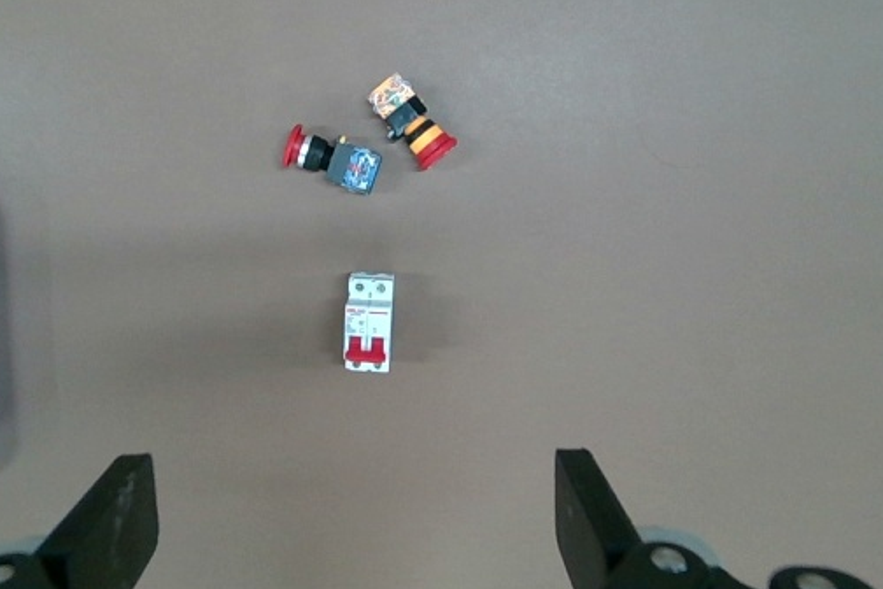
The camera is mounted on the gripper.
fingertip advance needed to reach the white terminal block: 35.7cm
